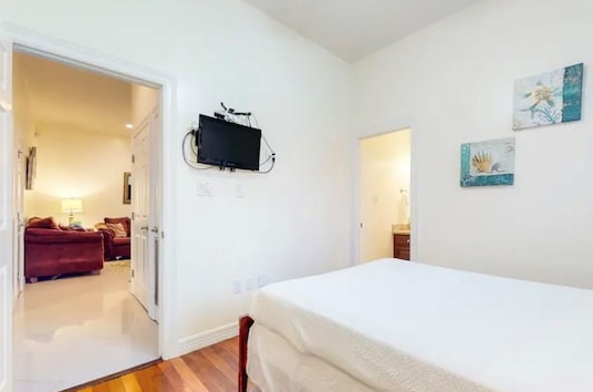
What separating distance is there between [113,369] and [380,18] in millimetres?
3613

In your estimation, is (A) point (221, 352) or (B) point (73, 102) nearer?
(A) point (221, 352)

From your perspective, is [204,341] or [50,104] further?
[50,104]

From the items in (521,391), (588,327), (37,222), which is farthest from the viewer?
(37,222)

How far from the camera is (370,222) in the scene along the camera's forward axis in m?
4.26

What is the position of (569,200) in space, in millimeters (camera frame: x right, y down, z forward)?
(2016, 38, 2105)

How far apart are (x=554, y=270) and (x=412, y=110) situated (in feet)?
6.19

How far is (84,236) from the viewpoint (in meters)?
4.75

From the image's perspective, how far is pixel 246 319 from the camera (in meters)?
1.79

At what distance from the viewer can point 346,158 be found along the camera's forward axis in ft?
12.2

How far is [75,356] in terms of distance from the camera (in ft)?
7.35

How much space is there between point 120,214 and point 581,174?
27.2 ft

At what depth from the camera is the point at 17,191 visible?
3798 mm

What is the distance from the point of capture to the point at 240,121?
8.97ft

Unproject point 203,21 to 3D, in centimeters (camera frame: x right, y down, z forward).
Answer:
(-74, -140, 252)

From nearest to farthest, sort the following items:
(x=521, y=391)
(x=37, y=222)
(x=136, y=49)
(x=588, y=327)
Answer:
(x=521, y=391)
(x=588, y=327)
(x=136, y=49)
(x=37, y=222)

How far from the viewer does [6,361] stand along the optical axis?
1582 millimetres

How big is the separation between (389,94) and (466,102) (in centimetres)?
84

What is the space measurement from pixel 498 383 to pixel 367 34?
3242 mm

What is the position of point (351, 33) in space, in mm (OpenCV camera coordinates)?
(582, -1681, 3164)

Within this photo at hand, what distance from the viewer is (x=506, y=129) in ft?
8.00

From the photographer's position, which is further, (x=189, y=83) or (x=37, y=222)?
(x=37, y=222)

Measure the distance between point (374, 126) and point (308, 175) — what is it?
979mm
